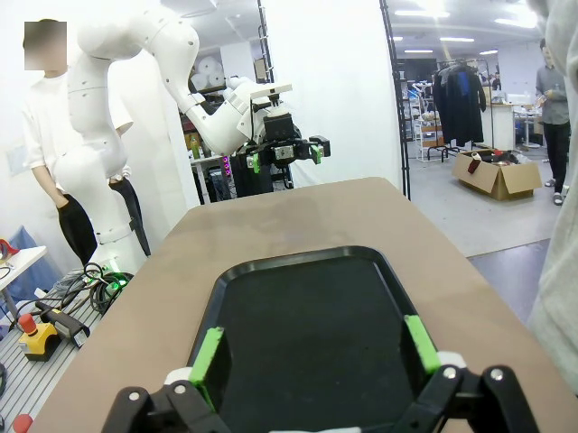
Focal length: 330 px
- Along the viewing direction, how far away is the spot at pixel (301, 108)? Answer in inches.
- About 95.5 in
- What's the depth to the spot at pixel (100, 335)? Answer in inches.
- About 16.5 in
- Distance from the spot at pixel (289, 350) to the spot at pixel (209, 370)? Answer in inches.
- About 10.1 in
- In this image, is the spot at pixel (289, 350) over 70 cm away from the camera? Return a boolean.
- False
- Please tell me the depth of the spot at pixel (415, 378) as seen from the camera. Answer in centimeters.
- About 10.7 cm
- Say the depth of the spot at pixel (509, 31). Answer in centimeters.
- About 471.9 cm
